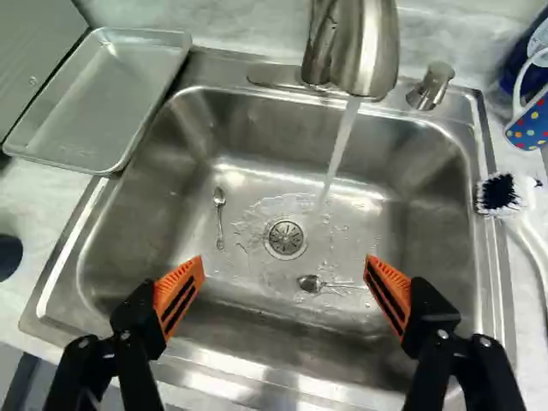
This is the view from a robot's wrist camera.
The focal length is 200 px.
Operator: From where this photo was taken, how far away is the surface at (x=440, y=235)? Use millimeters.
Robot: 327 millimeters
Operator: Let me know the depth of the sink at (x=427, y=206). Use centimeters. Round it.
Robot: 37 centimeters
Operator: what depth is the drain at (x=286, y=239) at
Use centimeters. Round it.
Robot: 49 centimeters
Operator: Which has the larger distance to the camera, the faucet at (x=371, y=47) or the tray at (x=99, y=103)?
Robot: the tray
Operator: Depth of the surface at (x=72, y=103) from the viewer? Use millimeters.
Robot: 362 millimeters
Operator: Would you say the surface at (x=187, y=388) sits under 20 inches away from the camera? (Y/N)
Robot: Y
